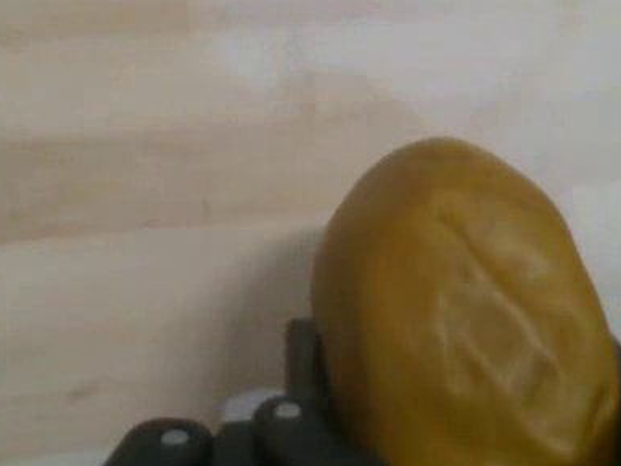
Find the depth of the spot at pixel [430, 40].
229 mm.
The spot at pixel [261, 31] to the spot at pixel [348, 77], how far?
23 mm.
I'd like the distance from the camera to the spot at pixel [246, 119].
216 mm.
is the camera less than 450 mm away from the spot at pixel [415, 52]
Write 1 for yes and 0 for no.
1
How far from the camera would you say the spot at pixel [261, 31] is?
220 mm.
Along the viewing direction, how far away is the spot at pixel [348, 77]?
223 mm.
